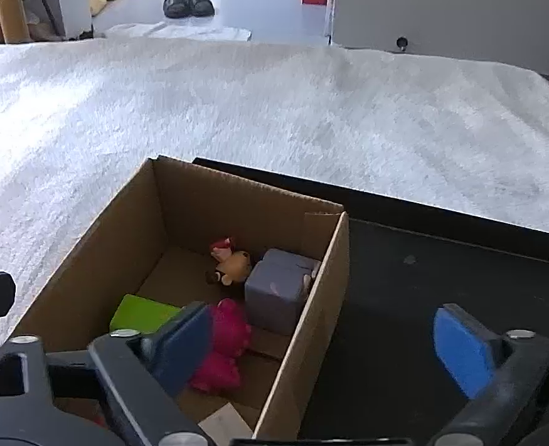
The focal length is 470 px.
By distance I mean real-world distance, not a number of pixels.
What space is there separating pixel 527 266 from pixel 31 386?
396 mm

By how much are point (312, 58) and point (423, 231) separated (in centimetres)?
38.2

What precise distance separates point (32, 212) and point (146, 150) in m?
0.150

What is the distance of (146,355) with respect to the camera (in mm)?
98

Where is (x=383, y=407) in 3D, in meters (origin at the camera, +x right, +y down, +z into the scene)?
(0.071, 0.126, 0.293)

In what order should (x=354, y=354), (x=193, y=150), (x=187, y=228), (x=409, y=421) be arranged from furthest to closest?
(x=193, y=150) > (x=187, y=228) > (x=354, y=354) > (x=409, y=421)

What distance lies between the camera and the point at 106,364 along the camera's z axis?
82mm

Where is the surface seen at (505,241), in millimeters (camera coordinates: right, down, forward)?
(199, 18, 371)

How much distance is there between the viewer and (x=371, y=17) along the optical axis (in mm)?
1488

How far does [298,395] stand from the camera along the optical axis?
248 mm

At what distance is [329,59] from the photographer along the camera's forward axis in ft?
2.178

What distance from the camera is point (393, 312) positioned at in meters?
0.347

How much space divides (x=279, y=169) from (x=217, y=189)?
175 mm

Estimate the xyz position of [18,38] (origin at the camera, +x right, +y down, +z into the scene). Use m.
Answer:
(-0.689, -0.469, 1.033)

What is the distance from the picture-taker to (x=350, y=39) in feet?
5.128

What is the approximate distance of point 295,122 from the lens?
0.551 meters

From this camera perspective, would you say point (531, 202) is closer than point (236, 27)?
Yes

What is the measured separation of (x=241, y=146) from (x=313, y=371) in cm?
30.6

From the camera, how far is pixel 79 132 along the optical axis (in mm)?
547

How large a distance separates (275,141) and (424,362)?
30.6 cm

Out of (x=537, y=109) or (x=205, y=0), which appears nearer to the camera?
(x=537, y=109)

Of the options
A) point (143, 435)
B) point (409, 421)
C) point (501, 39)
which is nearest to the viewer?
point (143, 435)
